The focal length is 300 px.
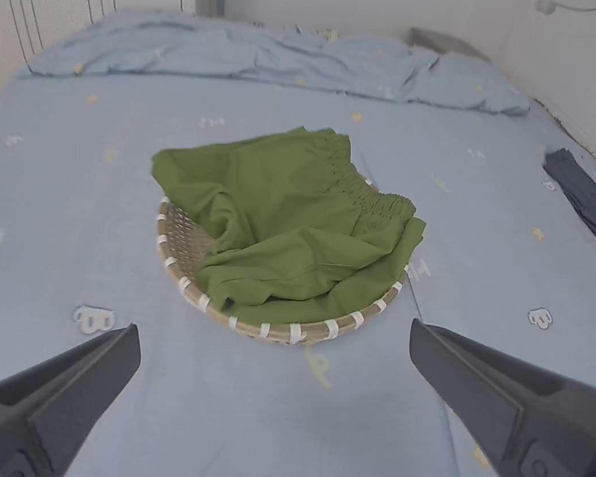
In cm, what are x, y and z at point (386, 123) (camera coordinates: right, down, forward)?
(21.1, -26.1, 64.0)

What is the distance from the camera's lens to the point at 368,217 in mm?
337

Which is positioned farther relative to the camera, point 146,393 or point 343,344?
point 343,344

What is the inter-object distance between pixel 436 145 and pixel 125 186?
0.638 m

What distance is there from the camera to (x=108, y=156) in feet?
1.409

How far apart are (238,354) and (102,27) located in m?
1.024

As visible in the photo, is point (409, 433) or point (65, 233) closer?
point (409, 433)

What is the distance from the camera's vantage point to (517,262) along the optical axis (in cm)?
44.9

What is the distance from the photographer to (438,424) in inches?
11.29

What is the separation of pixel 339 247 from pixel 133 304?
235 millimetres

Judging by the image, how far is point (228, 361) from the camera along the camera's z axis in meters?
0.296

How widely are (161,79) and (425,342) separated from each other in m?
0.766

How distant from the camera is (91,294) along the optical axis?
11.78 inches

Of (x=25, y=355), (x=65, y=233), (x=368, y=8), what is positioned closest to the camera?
(x=25, y=355)

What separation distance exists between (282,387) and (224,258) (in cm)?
14.5

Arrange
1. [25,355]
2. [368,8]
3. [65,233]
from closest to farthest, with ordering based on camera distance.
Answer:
1. [25,355]
2. [65,233]
3. [368,8]

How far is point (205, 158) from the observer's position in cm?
32.2

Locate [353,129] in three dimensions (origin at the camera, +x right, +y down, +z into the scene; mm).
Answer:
(121, -228, 597)

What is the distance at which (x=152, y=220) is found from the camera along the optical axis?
1.235 ft

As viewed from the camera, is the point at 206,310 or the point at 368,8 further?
the point at 368,8

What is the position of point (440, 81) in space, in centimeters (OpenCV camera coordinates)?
(44.1, -45.5, 76.7)

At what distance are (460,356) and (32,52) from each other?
5.605ft

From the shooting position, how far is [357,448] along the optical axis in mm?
265
